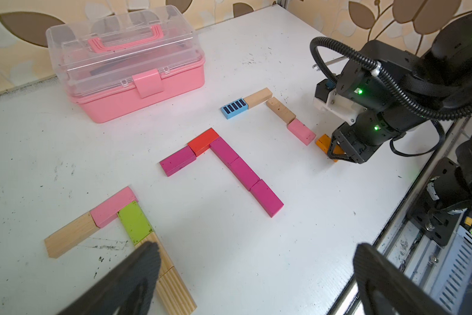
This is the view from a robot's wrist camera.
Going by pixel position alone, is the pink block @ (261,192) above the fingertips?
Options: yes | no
yes

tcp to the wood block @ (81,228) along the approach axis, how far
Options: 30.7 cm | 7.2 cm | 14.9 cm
14.9 cm

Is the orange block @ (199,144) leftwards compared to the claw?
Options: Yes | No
Yes

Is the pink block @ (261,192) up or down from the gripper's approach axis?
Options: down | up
down

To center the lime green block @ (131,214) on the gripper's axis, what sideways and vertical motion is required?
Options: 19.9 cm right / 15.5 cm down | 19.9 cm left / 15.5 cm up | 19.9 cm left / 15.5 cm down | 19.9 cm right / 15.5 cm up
19.9 cm left / 15.5 cm down

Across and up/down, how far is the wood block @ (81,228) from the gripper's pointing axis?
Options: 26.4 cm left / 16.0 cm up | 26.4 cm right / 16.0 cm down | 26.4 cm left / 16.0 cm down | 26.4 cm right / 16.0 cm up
26.4 cm left / 16.0 cm down

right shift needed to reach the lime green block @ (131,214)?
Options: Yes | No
No

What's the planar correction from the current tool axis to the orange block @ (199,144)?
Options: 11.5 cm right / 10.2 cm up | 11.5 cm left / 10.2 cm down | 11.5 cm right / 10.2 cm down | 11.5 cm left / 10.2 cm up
11.5 cm left / 10.2 cm down

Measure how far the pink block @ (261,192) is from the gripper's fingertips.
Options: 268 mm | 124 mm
268 mm

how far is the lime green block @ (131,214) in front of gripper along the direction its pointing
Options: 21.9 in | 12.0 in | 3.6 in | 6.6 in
6.6 in

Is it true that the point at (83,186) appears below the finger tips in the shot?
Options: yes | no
no

